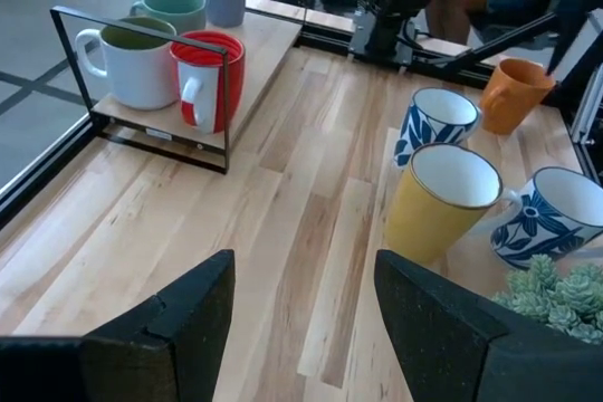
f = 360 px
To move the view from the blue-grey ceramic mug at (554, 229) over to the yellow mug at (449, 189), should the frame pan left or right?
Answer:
left
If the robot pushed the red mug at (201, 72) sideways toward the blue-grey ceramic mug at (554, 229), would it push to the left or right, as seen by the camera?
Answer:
right
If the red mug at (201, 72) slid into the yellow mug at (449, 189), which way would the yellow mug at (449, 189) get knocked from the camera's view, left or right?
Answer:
right
